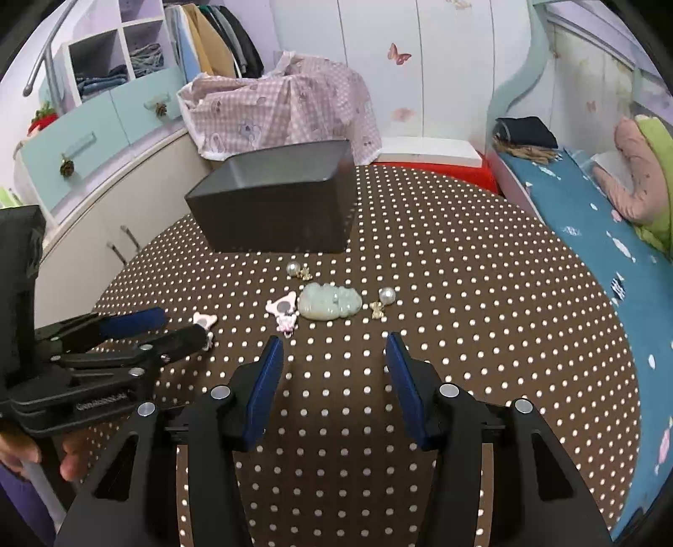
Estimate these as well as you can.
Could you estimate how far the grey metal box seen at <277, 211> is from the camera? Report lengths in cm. 19.8 cm.
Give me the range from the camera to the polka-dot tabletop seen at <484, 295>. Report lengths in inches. 6.5 in.
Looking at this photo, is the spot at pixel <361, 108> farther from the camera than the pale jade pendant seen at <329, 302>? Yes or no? Yes.
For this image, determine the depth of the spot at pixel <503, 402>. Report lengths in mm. 114 mm.
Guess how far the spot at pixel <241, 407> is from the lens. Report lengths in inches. 2.8 in.
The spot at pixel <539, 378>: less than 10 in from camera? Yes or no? Yes.
